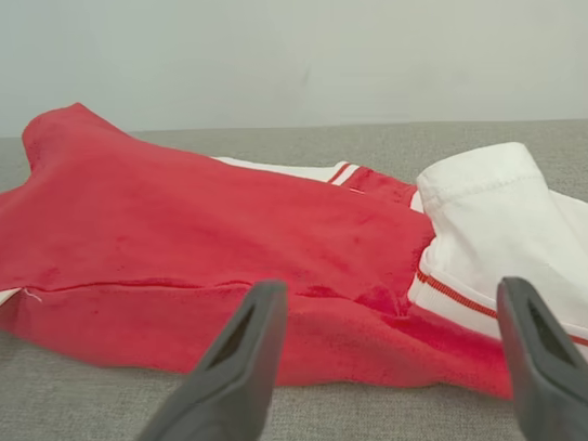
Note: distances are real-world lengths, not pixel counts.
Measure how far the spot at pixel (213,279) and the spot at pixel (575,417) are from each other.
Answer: Straight line: 0.191 m.
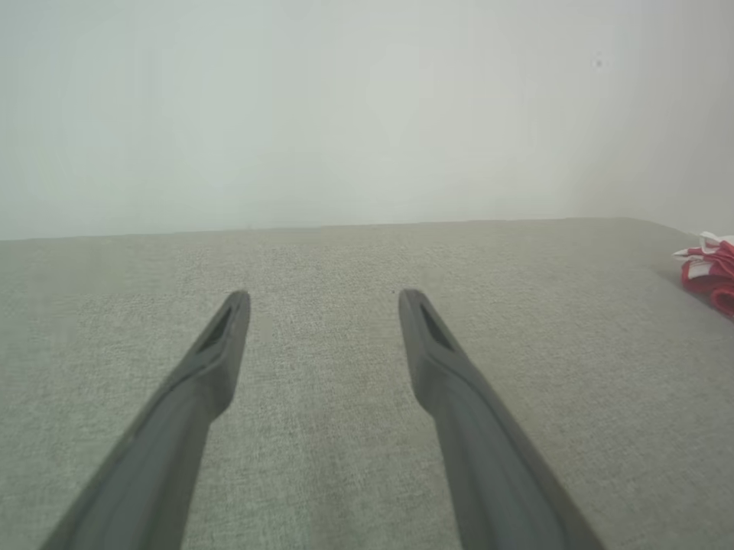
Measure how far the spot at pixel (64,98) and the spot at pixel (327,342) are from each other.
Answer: Straight line: 0.430 m.
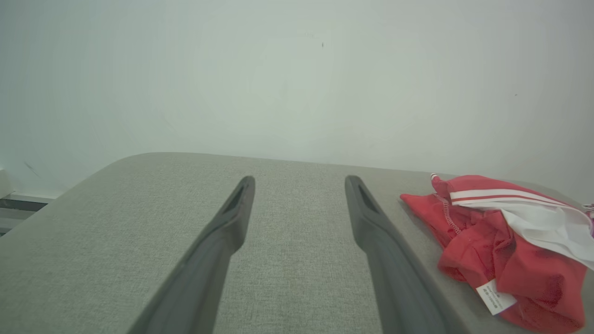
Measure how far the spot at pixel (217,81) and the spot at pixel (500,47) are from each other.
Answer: Straight line: 0.728 m.
